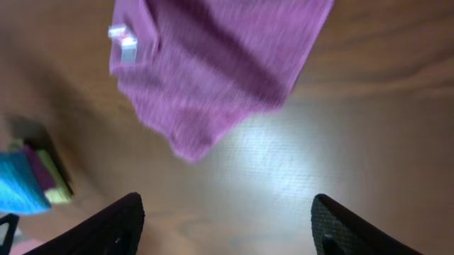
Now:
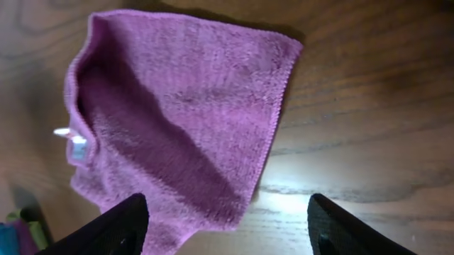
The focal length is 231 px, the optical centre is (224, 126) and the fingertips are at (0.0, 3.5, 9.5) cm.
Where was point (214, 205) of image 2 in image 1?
[264, 91]
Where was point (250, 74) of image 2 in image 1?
out of view
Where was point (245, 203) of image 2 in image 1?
[287, 91]
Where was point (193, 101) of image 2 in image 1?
[250, 2]
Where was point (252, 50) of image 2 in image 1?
out of view
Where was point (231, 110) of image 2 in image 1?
[286, 9]
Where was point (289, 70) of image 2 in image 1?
out of view
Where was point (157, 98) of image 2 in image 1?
[211, 3]
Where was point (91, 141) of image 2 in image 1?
[152, 37]
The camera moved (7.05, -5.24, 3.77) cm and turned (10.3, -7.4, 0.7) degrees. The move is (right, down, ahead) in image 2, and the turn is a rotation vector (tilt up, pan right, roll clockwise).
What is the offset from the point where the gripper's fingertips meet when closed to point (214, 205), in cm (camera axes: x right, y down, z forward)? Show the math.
In image 1: (264, 91)
Lens distortion: small
With the camera's turn undone = (264, 91) rotated by (-10.3, 7.4, -0.7) degrees = (295, 132)
Disparity in x = 295 - 214 = 81 px
Pixels from centre = 295 - 224 = 71 px
Depth = (focal length · move right - pixels from centre · move ahead) / disparity = (231 · 7.05 - 71 · 3.77) / 81 = (1628.55 - 267.67) / 81 = 1360.88 / 81 = 16.8 cm
Right of the camera = (x - centre x) · depth / focal length = (214 - 224) · 16.8 / 231 = -0.7 cm
Down from the camera = (y - centre y) · depth / focal length = (205 - 126) · 16.8 / 231 = 5.7 cm
From the fingertips = (right, down, depth) - fingertips = (-0.7, 5.7, 16.8) - (0.0, 3.5, 9.5) = (-0.7, 2.2, 7.3) cm
If I closed now, would that point be between the fingertips? no
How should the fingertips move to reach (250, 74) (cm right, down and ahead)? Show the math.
In image 1: out of view, so can't triangulate
Depth ≈ 14.4 cm
Right of the camera = (x - centre x) · depth / focal length = (250 - 224) · 14.4 / 231 = 1.6 cm
Down from the camera = (y - centre y) · depth / focal length = (74 - 126) · 14.4 / 231 = -3.2 cm
From the fingertips = (right, down, depth) - fingertips = (1.6, -3.2, 14.4) - (0.0, 3.5, 9.5) = (1.6, -6.7, 4.9) cm
If I closed now, would that point be between the fingertips? no
